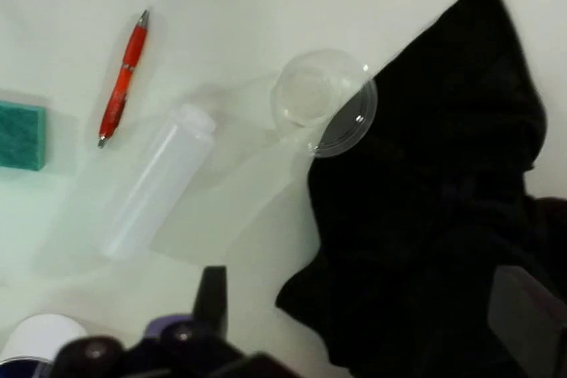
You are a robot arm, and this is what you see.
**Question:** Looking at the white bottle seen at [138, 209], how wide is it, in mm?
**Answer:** Around 47 mm.

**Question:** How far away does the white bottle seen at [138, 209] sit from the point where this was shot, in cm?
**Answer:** Around 49.6 cm.

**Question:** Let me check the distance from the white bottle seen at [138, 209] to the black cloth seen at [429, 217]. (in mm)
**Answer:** Around 300 mm.

